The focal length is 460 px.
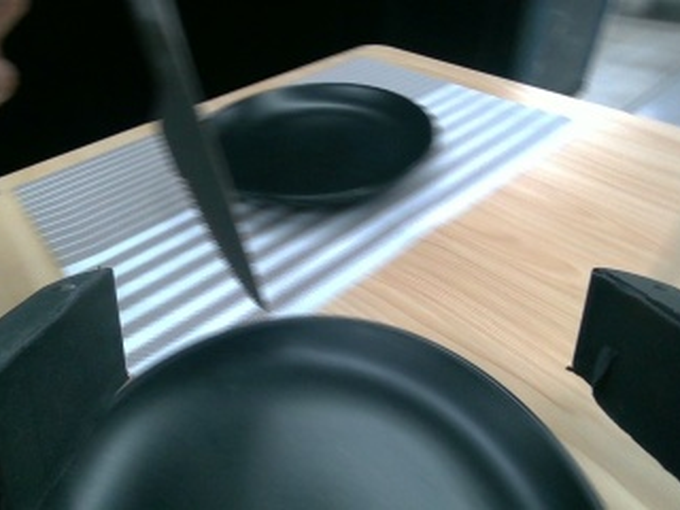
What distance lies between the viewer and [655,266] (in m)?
0.304

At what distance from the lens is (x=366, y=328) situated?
219 millimetres

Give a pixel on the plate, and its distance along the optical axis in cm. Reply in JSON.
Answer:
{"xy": [317, 423], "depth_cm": 20.9}

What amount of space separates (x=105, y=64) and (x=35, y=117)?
0.627 ft

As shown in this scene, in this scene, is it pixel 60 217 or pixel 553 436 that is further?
pixel 60 217

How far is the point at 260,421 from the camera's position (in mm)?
208

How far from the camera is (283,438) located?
0.204m

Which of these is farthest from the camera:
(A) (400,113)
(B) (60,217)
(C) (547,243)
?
(A) (400,113)

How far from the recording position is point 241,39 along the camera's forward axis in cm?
120.5

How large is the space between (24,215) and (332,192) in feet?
0.841

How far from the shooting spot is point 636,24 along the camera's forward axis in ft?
8.950

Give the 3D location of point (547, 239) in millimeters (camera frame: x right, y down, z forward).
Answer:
(141, -11, 326)

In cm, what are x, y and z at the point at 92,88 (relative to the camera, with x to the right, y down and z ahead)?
(-55.5, -37.4, 99.2)

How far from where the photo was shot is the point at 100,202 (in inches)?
14.66

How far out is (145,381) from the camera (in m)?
0.197

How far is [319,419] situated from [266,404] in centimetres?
2.6

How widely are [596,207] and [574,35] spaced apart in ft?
5.406

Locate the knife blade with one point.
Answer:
[196, 149]

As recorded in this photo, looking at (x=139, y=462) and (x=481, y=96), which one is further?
(x=481, y=96)
